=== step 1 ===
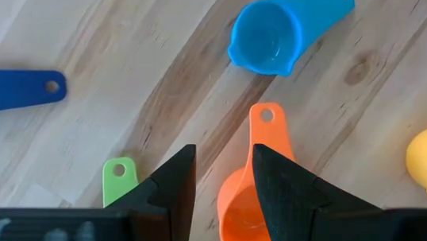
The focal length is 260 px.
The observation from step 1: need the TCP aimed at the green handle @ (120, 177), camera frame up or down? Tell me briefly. Direction: down.
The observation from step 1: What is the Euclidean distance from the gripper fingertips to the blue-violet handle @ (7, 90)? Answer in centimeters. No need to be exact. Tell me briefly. Around 21 centimeters to the blue-violet handle @ (7, 90).
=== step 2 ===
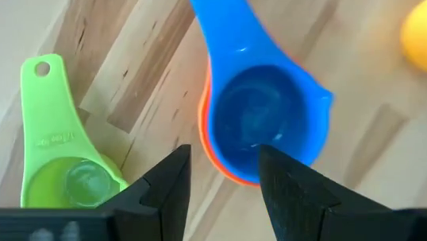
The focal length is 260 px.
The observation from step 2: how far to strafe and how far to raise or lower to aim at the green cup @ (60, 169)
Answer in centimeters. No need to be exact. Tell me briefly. Move 11 centimeters to the left and 5 centimeters down.
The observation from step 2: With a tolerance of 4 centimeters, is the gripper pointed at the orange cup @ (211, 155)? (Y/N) Y
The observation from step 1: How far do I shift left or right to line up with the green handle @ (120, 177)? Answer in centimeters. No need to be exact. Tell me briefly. 9 centimeters to the left to line up with the green handle @ (120, 177).
